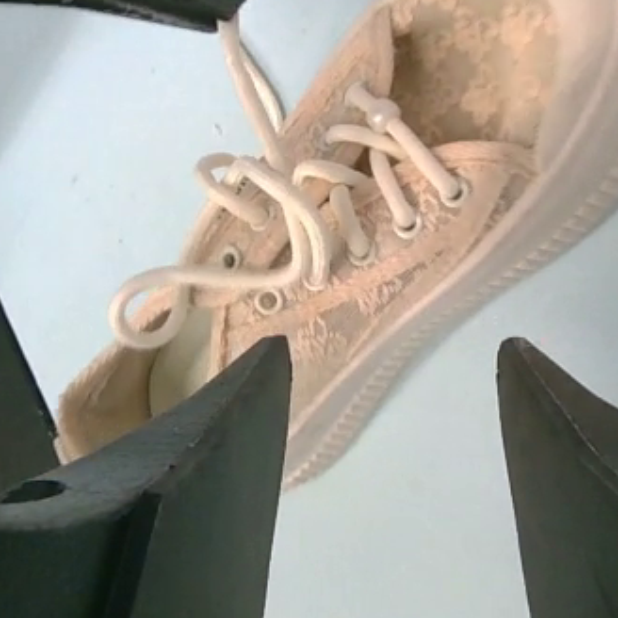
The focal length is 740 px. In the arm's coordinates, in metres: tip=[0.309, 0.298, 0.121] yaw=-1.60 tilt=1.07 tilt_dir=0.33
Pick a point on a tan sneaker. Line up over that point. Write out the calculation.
Tan sneaker: at (496, 102)
Spot straight below the gripper: (574, 337)
Error right in the picture ~ -0.007 m
Error up in the picture ~ 0.069 m
Picture right, in the arm's axes = (cos(yaw), sin(yaw)) = (cos(-1.60), sin(-1.60)) = (-0.029, -1.000)
Picture up, in the arm's axes = (-sin(yaw), cos(yaw)) = (1.000, -0.029)
Move = error right * picture right + error up * picture up = -0.007 * (-0.029, -1.000) + 0.069 * (1.000, -0.029) = (0.069, 0.005) m
Target = tip + move = (0.309, 0.298) + (0.069, 0.005) = (0.378, 0.303) m
Length of the move = sqrt(0.069**2 + 0.005**2) = 0.069 m
Lined up before the move (within 0.02 m)? 0.069 >= 0.02, so no
